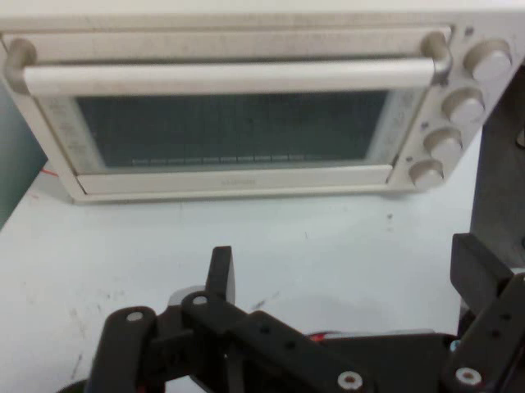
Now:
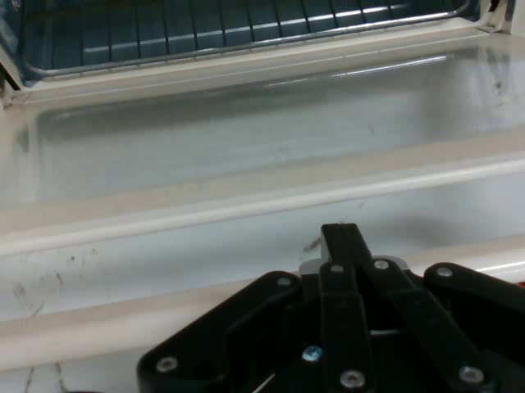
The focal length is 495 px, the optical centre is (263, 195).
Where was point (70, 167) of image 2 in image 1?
[118, 237]
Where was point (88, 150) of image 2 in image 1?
[131, 227]
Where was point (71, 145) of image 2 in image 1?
[121, 222]
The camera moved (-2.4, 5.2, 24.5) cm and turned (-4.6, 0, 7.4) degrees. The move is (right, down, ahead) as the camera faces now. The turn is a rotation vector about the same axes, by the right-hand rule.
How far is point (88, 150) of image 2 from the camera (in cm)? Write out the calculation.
In image 1: (131, 227)
Lens distortion: small
With the camera's turn undone = (131, 227) rotated by (4.6, 0, -7.4) degrees = (134, 204)
Disparity in y = 204 - 150 = 54 px
Pixels from centre = 204 - 195 = 9 px
Depth = (focal length × move down - pixels from centre × move ahead) / disparity = (495 × 5.2 - 9 × 24.5) / 54 = (2574 - 220.5) / 54 = 2353.5 / 54 = 43.6 cm
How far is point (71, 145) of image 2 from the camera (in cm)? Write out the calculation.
In image 1: (121, 222)
Lens distortion: small
With the camera's turn undone = (121, 222) rotated by (4.6, 0, -7.4) degrees = (123, 200)
Disparity in y = 200 - 145 = 55 px
Pixels from centre = 200 - 195 = 5 px
Depth = (focal length × move down - pixels from centre × move ahead) / disparity = (495 × 5.2 - 5 × 24.5) / 55 = (2574 - 122.5) / 55 = 2451.5 / 55 = 44.6 cm
